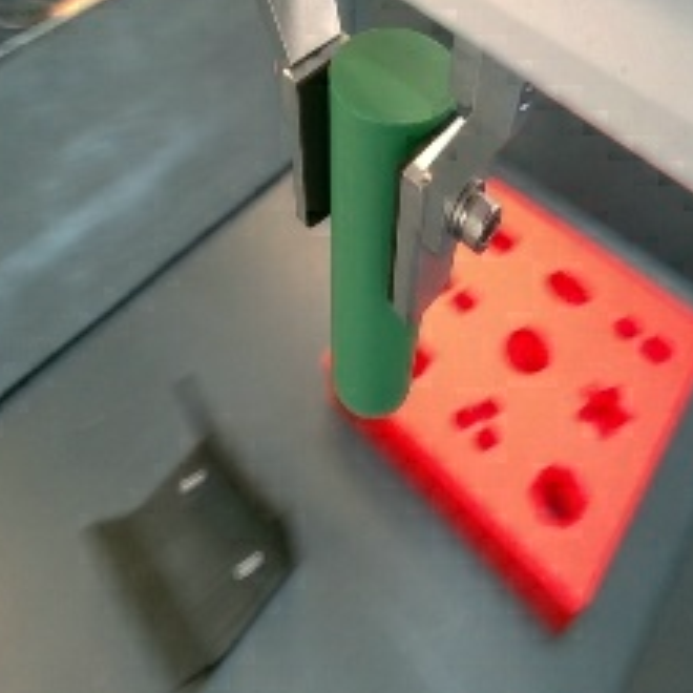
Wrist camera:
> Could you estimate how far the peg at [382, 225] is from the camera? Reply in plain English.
The peg at [382, 225] lies at roughly 5.2 inches from the camera.
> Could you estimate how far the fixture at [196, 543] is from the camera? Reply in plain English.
The fixture at [196, 543] lies at roughly 15.3 inches from the camera.
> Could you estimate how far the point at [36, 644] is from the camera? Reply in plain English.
The point at [36, 644] lies at roughly 14.4 inches from the camera.
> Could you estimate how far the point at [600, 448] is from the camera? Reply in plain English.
The point at [600, 448] lies at roughly 14.1 inches from the camera.
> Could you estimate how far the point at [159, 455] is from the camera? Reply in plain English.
The point at [159, 455] lies at roughly 17.1 inches from the camera.
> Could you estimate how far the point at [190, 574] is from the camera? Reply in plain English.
The point at [190, 574] lies at roughly 14.8 inches from the camera.
